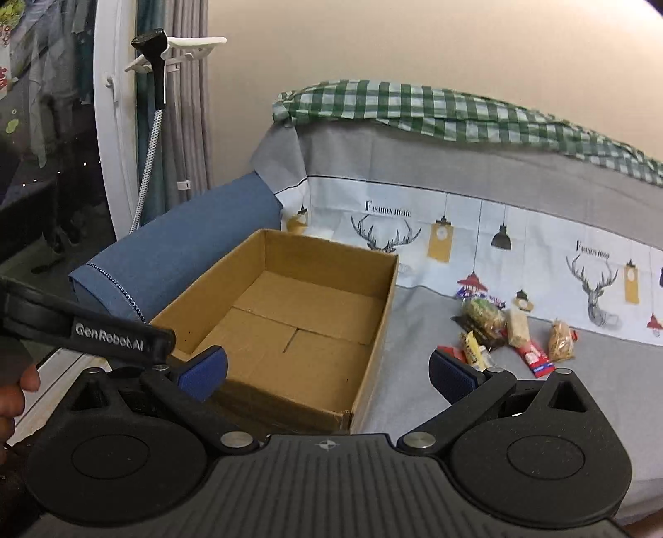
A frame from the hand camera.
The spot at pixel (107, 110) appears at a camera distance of 81.5 cm.
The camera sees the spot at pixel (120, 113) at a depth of 85.1 cm.
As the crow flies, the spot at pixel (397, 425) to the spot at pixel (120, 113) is 129.1 cm.
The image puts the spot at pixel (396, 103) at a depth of 71.4 cm.
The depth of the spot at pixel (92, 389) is 6.9 cm.
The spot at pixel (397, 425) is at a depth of 39.0 cm.
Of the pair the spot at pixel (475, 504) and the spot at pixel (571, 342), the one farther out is the spot at pixel (571, 342).
